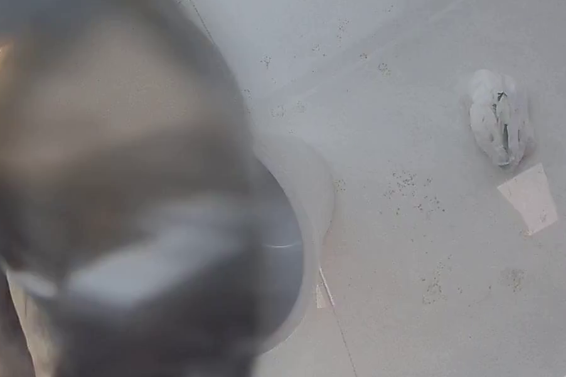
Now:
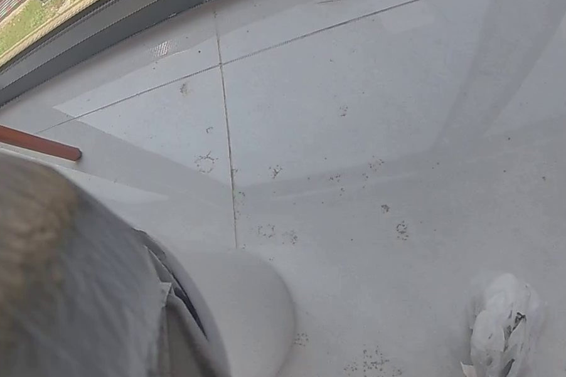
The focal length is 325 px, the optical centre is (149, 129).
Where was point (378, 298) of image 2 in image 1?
[386, 127]
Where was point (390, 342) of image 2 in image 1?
[410, 159]
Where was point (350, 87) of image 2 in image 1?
out of view
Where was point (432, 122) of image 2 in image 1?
out of view
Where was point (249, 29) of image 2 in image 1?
out of view
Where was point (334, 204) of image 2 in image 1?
[323, 69]
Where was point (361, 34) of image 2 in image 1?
out of view
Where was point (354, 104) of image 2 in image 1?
out of view
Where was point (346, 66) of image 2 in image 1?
out of view
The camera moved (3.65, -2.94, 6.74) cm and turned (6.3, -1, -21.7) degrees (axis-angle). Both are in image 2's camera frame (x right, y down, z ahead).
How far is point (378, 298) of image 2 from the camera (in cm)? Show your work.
In image 1: (386, 127)
Lens distortion: too large to triangulate
Depth ≈ 27.5 cm
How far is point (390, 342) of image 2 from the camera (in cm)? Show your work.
In image 1: (410, 159)
Lens distortion: too large to triangulate
Depth ≈ 25.1 cm
